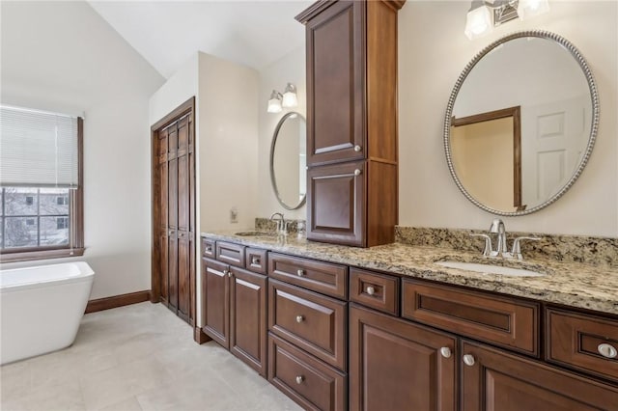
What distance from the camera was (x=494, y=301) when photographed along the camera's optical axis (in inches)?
38.7

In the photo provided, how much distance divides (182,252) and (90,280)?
0.79m

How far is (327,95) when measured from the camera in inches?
75.3

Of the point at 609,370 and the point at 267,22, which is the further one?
the point at 267,22

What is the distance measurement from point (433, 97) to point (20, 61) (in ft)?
12.9

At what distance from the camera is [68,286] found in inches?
99.5

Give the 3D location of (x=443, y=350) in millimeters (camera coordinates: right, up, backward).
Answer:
(487, -525, -1105)

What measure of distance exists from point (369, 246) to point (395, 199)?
1.28 ft

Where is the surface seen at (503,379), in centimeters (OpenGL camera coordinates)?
(62, -55, -97)

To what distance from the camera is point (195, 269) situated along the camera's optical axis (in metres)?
2.76

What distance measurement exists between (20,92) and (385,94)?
361cm

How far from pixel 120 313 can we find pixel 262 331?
2332 mm

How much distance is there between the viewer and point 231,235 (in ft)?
7.60

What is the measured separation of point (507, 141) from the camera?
1.51 metres

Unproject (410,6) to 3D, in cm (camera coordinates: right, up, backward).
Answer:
(62, 122, -187)

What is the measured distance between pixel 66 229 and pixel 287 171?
262cm

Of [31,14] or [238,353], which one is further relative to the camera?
[31,14]

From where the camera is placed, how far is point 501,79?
4.98ft

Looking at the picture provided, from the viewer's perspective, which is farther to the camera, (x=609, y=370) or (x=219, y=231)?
(x=219, y=231)

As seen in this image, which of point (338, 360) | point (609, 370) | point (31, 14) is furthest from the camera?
point (31, 14)

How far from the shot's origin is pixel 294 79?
2.68m

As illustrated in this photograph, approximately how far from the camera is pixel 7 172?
3012 mm

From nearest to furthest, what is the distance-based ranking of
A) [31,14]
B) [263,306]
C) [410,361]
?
[410,361] < [263,306] < [31,14]
